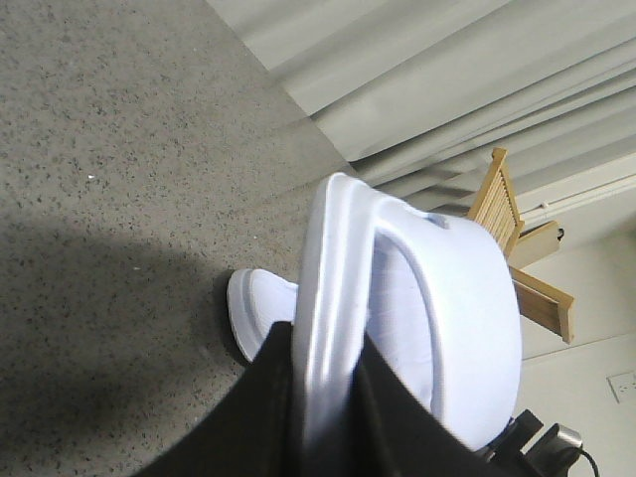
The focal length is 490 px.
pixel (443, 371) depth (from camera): 13 cm
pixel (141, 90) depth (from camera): 39 cm
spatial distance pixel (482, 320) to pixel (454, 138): 89 cm
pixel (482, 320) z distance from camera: 14 cm
